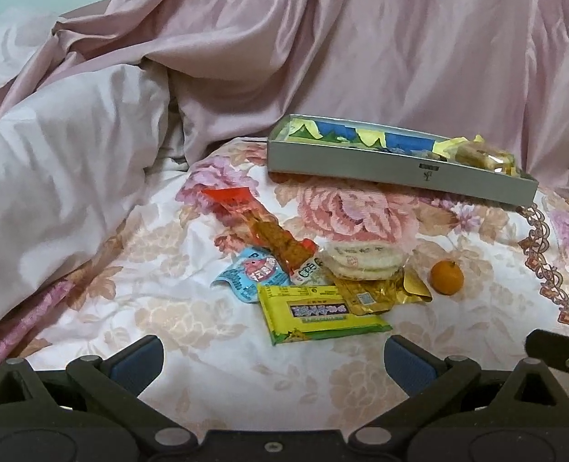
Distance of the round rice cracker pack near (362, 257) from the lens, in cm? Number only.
31.0

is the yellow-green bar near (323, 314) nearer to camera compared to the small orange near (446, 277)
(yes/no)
Yes.

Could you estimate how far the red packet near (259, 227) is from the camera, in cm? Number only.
35.3

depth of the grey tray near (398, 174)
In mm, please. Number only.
365

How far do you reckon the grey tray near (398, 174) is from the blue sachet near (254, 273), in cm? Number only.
19.4

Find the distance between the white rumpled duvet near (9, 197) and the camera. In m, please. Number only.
0.195

